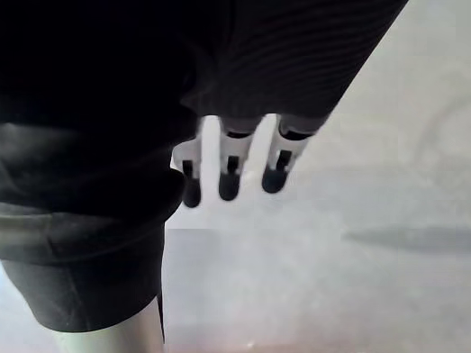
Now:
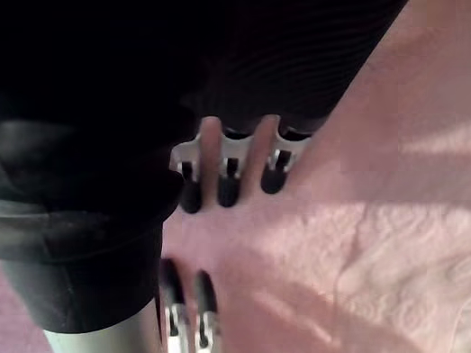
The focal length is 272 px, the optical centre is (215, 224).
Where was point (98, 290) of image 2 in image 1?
on the gripper
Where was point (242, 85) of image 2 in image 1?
on the gripper
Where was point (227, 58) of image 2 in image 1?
on the gripper
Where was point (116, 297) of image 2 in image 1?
on the gripper
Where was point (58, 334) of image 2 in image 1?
on the gripper
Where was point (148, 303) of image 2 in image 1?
on the gripper
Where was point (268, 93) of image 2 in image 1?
on the gripper
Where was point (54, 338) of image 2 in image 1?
on the gripper
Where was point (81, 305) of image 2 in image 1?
on the gripper
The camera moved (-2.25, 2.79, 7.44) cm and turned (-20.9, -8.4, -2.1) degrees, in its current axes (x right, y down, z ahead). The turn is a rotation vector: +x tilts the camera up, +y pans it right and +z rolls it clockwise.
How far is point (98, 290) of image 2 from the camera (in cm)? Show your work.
In image 1: it moves with the camera, so can't triangulate
Depth ≈ 6.1 cm
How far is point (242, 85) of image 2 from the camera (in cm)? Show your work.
In image 1: it moves with the camera, so can't triangulate
Depth ≈ 6.4 cm
